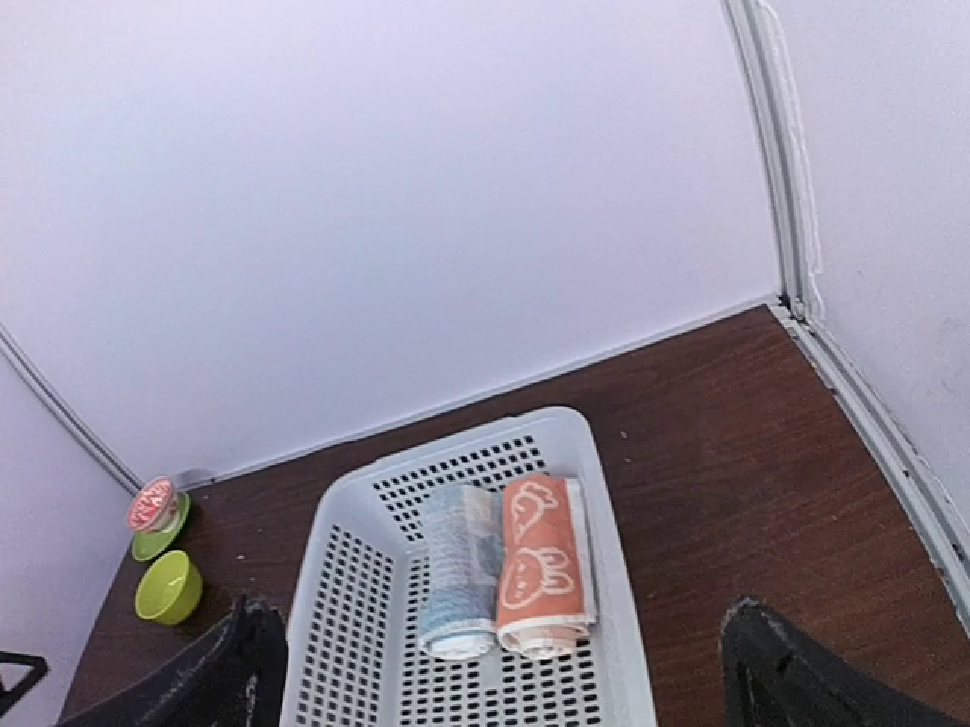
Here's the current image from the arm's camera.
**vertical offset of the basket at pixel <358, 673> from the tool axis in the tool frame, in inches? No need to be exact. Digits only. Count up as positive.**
-12

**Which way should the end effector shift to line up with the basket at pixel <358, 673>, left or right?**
left

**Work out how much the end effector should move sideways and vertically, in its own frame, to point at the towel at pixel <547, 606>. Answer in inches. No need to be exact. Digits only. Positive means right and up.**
1, -8

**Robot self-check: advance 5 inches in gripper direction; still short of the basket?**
yes

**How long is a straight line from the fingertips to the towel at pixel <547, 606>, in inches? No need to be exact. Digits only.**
10

